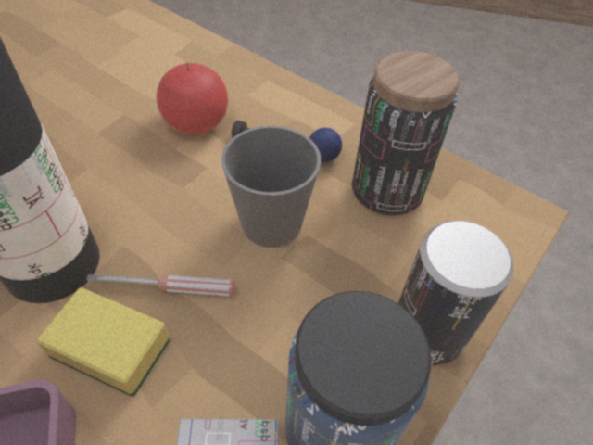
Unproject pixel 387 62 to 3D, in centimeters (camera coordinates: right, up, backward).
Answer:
(8.2, 14.3, -44.5)

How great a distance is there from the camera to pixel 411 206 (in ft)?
1.71

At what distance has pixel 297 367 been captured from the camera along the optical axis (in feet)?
0.89

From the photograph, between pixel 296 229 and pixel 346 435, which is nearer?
pixel 346 435

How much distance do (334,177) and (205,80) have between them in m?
0.18

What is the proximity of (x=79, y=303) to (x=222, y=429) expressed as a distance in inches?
7.09

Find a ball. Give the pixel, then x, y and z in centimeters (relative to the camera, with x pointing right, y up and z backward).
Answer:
(327, 143), at (3.4, 8.8, -55.0)

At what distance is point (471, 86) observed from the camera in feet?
7.36

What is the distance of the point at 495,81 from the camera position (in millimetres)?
2275

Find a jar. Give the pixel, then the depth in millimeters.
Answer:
(355,372), 268 millimeters

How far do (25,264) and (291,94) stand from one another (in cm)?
39.0

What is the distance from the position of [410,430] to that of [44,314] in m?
0.33

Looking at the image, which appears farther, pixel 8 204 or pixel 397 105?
pixel 397 105

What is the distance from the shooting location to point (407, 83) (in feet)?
1.40

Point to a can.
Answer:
(455, 285)

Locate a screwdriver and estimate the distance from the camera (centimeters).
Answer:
(175, 284), 45.3 centimeters

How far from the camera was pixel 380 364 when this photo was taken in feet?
0.89

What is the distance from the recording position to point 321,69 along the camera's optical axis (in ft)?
7.49

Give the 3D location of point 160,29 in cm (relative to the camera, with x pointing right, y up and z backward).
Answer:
(-20.4, 29.1, -74.9)

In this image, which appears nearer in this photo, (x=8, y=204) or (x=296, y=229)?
(x=8, y=204)

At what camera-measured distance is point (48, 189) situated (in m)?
0.38
